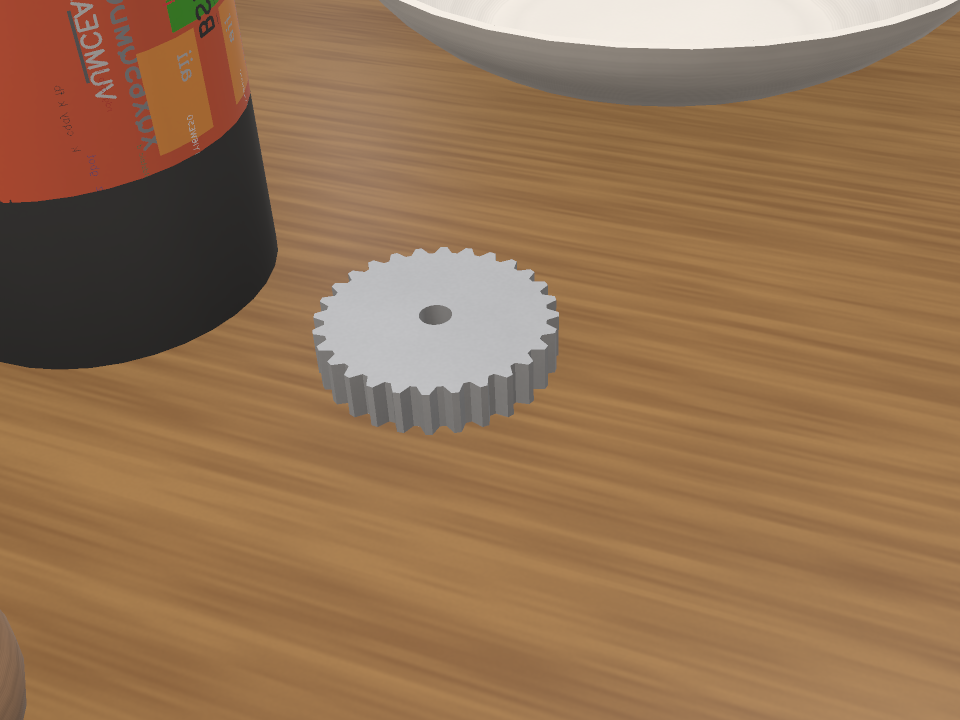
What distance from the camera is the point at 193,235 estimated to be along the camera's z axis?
0.23 metres

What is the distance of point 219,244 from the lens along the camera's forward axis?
0.24m

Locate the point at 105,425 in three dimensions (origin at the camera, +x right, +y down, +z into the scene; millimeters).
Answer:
(-73, 13, 224)

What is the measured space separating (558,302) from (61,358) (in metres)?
0.10

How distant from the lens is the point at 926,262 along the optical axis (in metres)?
0.26

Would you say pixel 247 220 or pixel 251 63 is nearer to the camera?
pixel 247 220

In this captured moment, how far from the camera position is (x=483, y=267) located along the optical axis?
0.24 meters

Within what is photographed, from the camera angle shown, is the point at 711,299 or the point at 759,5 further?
the point at 759,5

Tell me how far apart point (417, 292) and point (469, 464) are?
0.143ft

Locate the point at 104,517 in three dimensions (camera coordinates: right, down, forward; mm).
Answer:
(-67, 28, 204)

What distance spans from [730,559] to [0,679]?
112mm

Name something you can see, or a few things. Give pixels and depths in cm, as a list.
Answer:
- gear [433,347]: 22.2 cm

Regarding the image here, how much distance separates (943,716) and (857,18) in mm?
237

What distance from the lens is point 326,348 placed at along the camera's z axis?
22.4 cm

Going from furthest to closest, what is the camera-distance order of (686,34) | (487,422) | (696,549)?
1. (686,34)
2. (487,422)
3. (696,549)

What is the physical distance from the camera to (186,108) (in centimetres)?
21.9

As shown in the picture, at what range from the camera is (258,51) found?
1.179ft

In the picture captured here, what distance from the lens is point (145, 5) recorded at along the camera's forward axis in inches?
7.99
